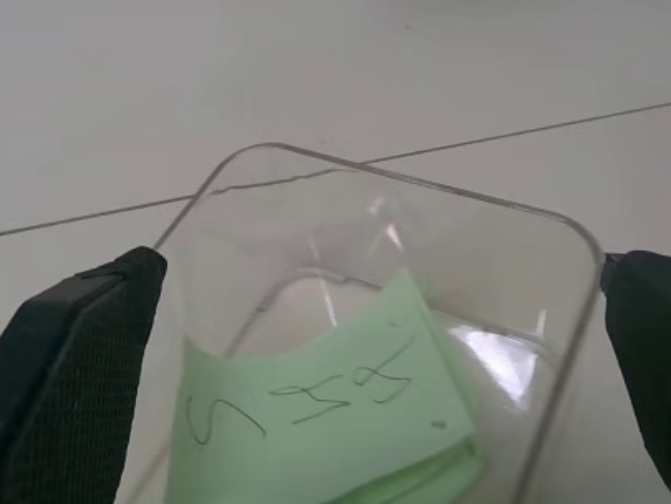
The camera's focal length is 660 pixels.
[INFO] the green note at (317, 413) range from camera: 7 inches
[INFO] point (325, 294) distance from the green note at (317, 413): 2 inches
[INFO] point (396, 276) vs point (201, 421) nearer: point (201, 421)
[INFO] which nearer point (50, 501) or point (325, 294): point (50, 501)
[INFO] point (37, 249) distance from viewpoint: 10 inches
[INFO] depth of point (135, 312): 4 inches
